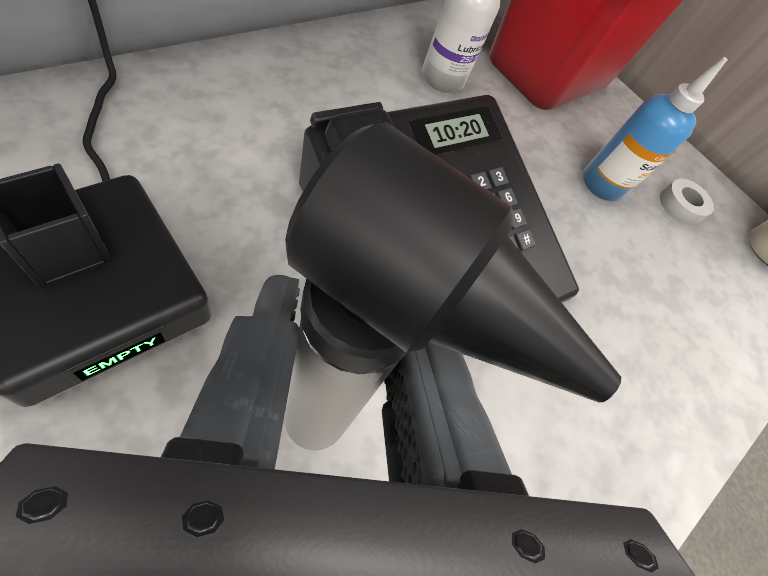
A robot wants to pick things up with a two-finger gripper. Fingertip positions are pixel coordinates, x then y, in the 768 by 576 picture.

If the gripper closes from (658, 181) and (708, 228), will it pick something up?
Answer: Yes

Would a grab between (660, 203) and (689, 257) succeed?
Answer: No

